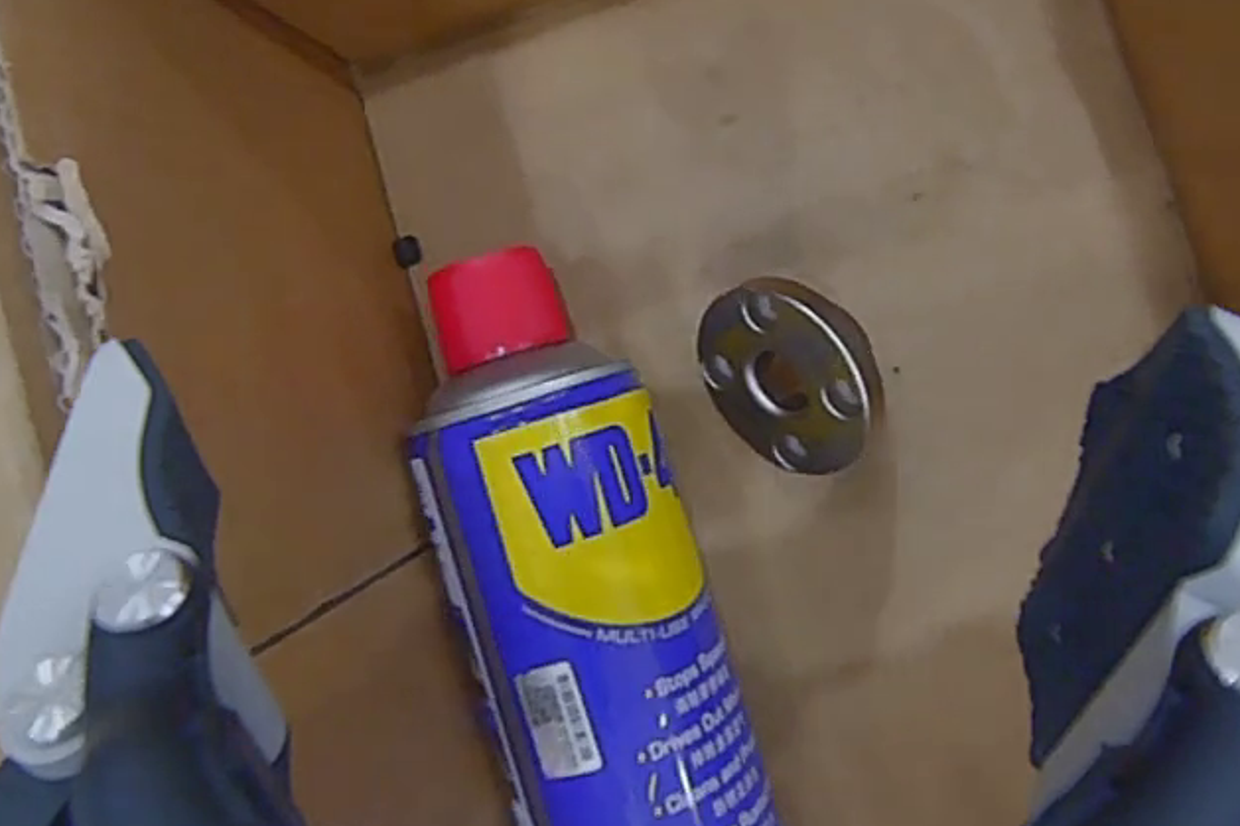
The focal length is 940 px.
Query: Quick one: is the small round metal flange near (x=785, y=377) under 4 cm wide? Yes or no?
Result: no
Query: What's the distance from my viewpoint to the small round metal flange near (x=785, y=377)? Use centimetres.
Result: 24.9
